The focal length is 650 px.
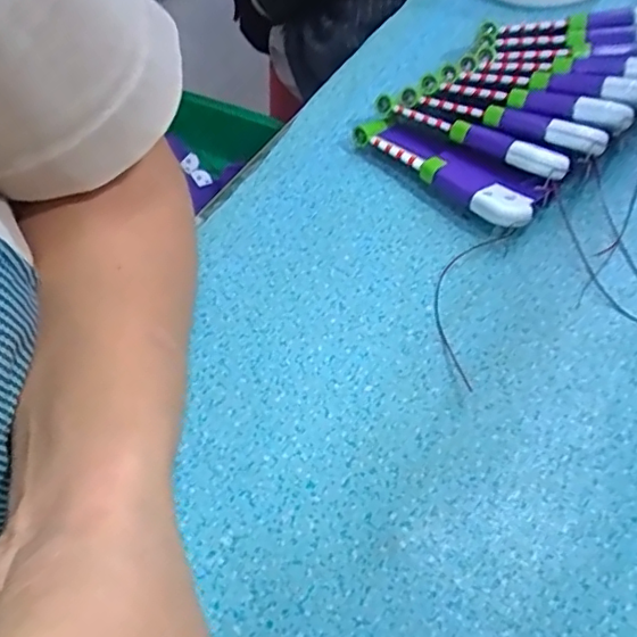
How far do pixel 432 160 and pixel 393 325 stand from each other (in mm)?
108

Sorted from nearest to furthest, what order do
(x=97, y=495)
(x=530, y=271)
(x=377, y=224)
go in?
(x=97, y=495) < (x=530, y=271) < (x=377, y=224)

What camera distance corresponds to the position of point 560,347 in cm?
29.8

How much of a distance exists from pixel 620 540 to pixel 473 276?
0.140 m

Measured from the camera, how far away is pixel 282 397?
0.293 m

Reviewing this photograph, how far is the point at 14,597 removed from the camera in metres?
0.146

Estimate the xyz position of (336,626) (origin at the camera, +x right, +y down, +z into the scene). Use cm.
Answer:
(0.6, 10.9, 22.9)

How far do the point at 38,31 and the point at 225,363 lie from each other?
15.7 cm

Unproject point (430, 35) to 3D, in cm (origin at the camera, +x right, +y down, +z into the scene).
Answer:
(8.4, -21.2, 48.5)

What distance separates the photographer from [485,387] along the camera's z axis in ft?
0.939

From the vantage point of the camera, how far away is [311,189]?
382mm

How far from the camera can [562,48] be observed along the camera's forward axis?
1.303 ft

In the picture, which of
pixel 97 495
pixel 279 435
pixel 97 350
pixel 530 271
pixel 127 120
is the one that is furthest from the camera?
pixel 530 271

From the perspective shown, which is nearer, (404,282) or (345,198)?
(404,282)

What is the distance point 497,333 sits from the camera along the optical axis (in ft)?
1.001

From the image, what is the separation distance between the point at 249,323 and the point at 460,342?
10.2 centimetres

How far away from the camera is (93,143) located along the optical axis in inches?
9.45

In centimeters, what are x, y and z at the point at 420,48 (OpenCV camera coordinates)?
(7.5, -19.8, 47.5)

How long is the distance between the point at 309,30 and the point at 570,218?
559 millimetres

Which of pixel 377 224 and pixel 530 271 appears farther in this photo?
pixel 377 224

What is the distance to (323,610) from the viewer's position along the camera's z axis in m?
0.233

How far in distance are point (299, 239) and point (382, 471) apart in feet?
0.474
